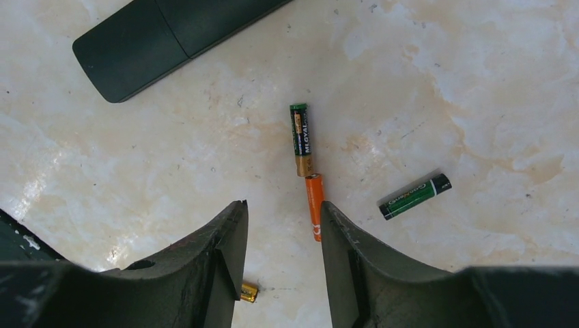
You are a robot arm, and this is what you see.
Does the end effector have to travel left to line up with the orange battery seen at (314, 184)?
no
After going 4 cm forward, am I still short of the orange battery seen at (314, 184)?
no
